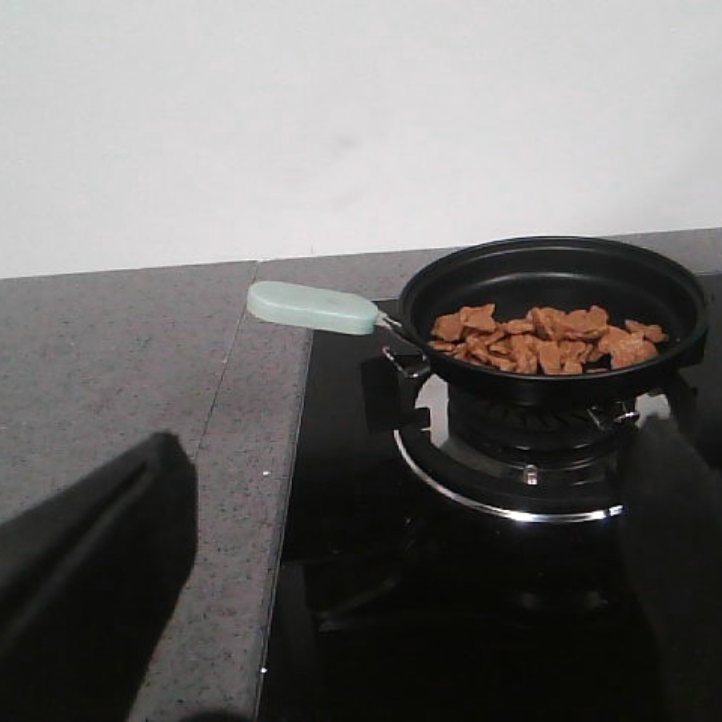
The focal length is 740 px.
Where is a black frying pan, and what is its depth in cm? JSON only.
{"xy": [563, 271], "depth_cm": 47.4}
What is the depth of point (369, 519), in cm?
38.6
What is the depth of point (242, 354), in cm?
54.6
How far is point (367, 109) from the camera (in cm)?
62.4
